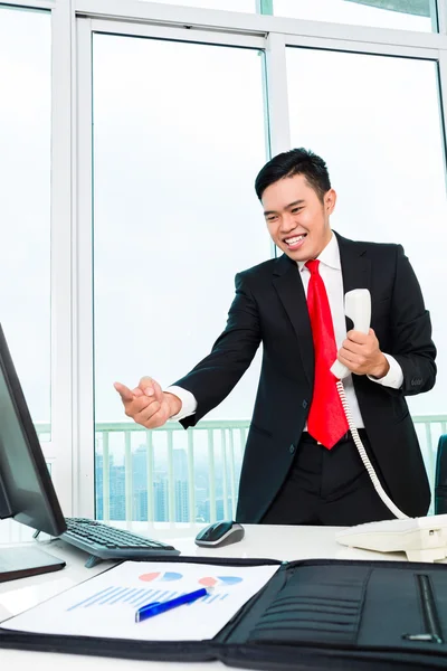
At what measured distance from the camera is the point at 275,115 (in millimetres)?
2822

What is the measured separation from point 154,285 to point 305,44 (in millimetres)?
1336

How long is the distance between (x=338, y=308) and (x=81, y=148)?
1413 mm

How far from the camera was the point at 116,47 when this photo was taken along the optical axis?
9.16 feet

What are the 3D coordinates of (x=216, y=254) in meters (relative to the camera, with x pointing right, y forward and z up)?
(-0.04, 3.10, 0.40)

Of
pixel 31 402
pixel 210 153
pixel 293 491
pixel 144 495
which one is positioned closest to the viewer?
pixel 293 491

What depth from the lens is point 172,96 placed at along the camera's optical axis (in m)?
2.88

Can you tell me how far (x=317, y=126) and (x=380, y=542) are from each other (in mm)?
2352

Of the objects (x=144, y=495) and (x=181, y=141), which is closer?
(x=181, y=141)

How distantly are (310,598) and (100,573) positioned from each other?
14.9 inches

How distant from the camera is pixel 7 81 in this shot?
8.75ft

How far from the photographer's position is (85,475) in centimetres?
250

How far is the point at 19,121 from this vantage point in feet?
8.71

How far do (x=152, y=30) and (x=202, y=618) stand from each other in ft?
8.86

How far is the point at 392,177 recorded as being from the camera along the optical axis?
119 inches

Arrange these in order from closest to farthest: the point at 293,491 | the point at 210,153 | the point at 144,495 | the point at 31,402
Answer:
the point at 293,491 < the point at 31,402 < the point at 210,153 < the point at 144,495

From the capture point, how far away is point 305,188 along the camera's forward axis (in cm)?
187

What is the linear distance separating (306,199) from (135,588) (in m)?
1.32

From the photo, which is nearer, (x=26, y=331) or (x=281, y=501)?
(x=281, y=501)

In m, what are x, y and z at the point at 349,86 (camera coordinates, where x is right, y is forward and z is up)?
(0.61, 3.02, 1.20)

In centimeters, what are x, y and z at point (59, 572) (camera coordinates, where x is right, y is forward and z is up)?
(-25, 97, -37)

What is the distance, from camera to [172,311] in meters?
3.10
